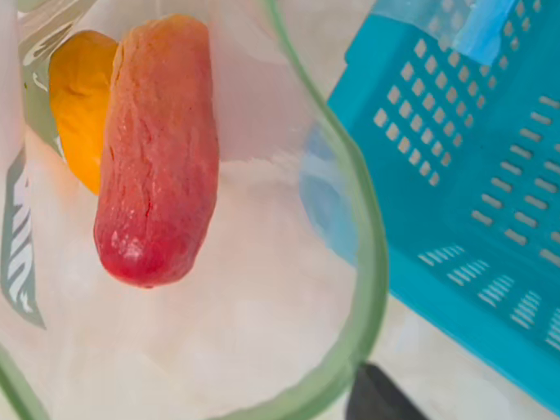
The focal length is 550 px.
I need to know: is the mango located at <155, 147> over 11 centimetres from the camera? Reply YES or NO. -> YES
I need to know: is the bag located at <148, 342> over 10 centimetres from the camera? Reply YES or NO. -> YES
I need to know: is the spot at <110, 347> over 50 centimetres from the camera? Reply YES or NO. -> NO
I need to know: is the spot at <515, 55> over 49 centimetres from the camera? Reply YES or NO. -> NO
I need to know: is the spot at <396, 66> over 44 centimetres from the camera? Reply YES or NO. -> NO
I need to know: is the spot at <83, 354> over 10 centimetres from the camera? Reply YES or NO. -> YES
